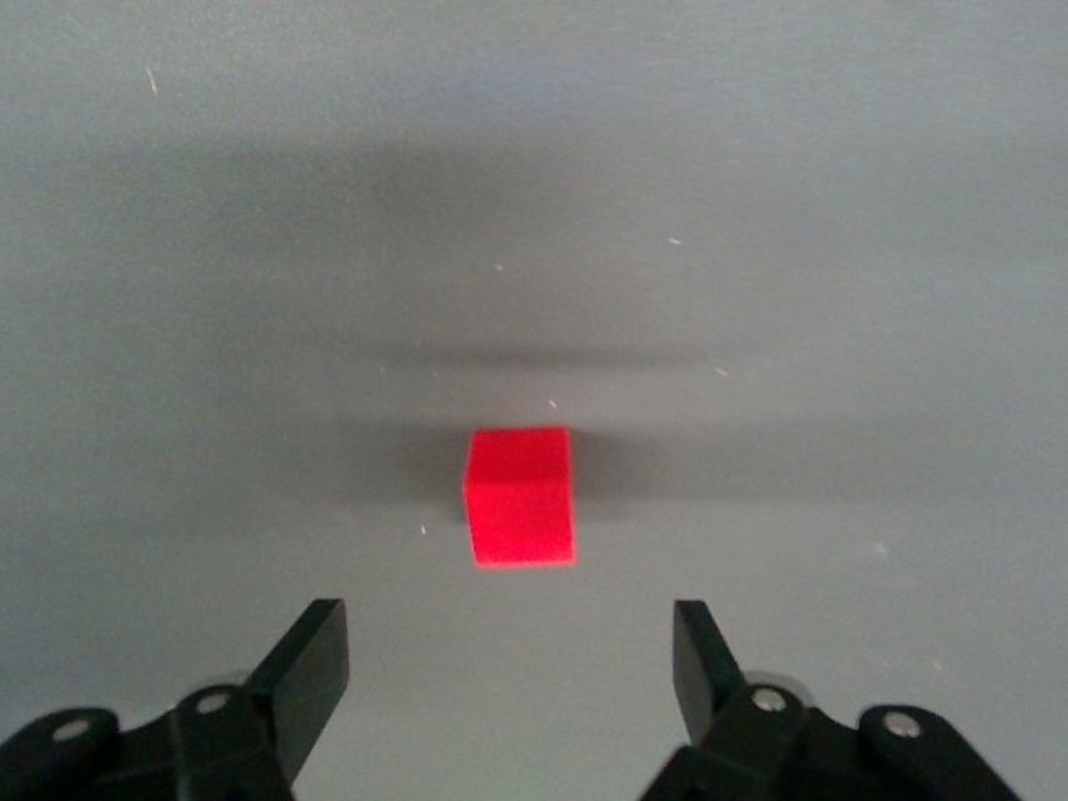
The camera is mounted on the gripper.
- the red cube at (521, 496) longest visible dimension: 4.9 centimeters
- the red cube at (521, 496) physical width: 3.5 centimeters
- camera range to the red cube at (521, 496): 20.8 centimeters
